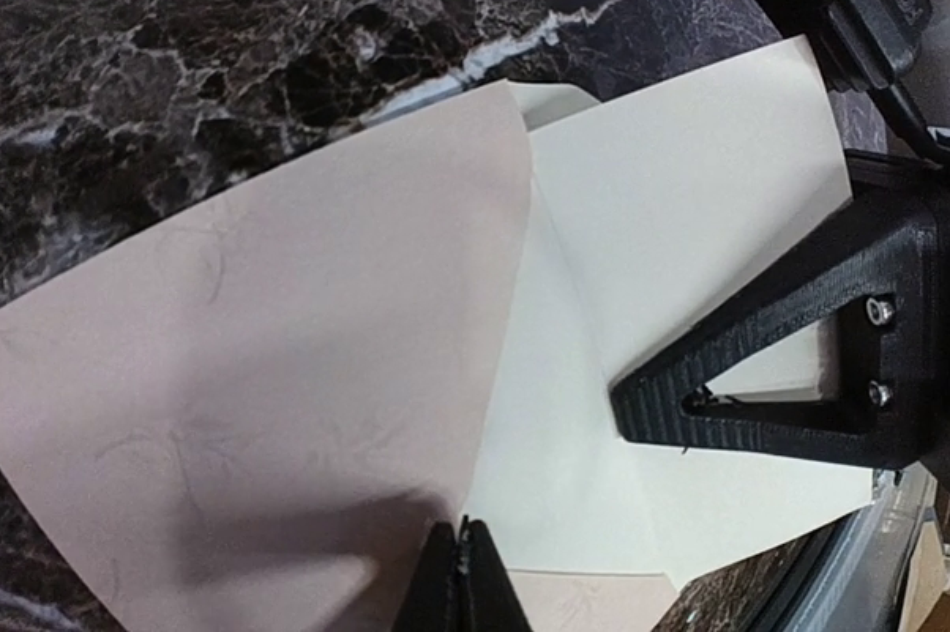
To get the cream envelope at (668,254) closer to the gripper, should someone slide it left or right in the camera image? Left
Which vertical rule-of-thirds line is the cream envelope at (668,254) farther from: left or right? Left
